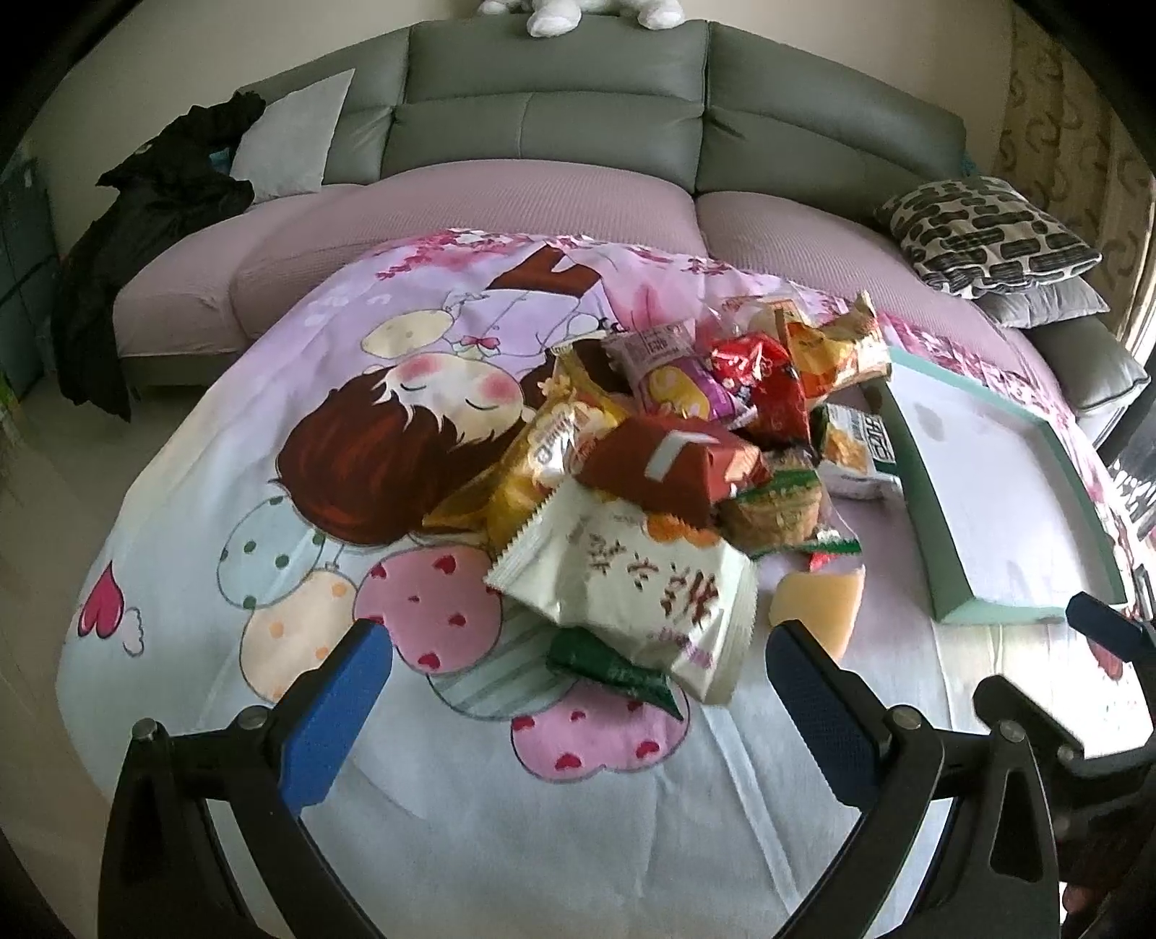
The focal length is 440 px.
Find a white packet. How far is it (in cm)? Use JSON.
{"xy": [636, 586], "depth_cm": 14.1}
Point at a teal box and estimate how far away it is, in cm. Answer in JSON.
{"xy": [933, 499], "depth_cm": 19.1}
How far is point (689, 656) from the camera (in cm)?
13.0
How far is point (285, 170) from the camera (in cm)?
70.4
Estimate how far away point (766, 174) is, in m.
0.732
